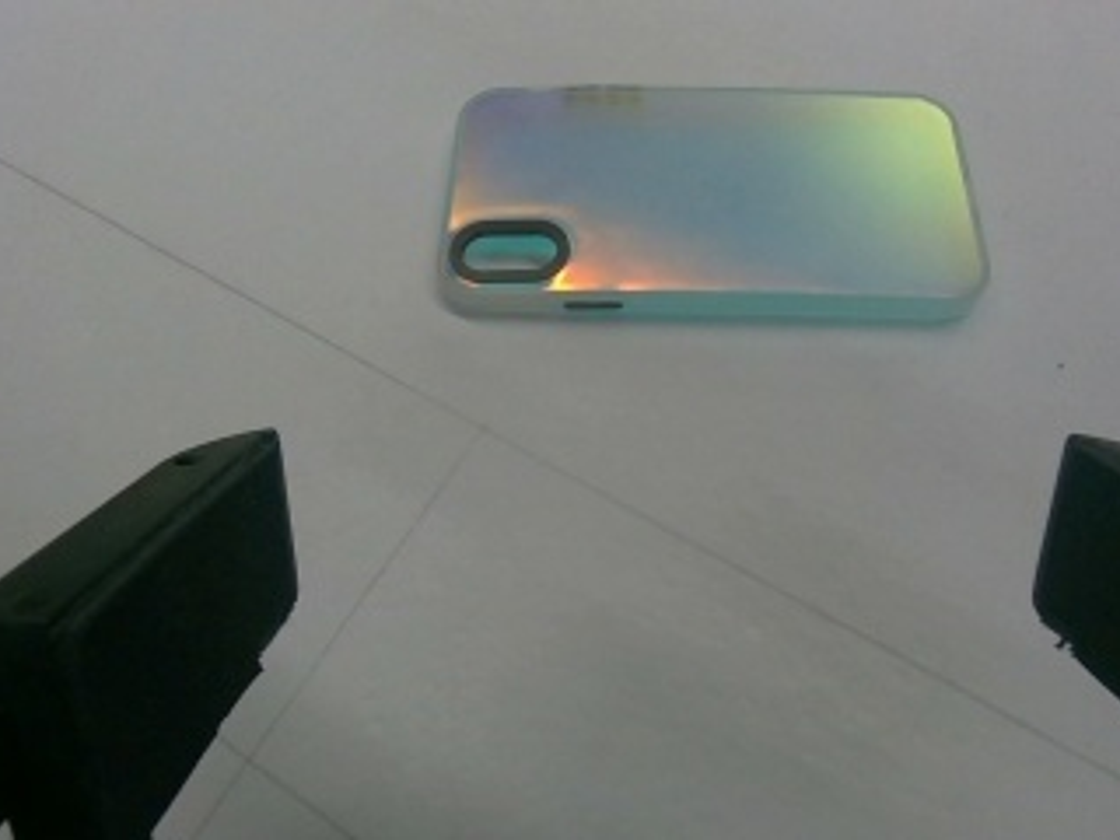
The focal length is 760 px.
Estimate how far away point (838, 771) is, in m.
0.162
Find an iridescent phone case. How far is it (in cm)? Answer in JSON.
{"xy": [715, 204], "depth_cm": 21.7}
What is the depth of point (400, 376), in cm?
20.6
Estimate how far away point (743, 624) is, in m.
0.175
